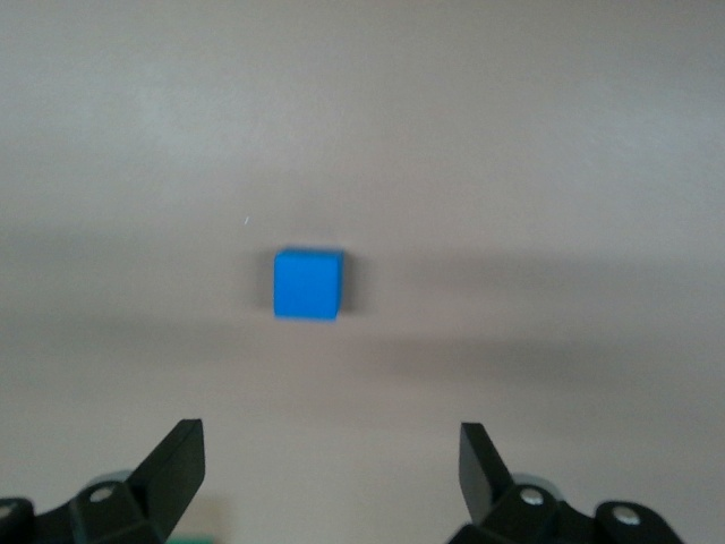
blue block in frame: yes
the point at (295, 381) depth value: 41 cm
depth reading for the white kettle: not in frame
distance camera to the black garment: not in the image
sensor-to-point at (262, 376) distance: 41 cm
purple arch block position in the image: purple arch block not visible
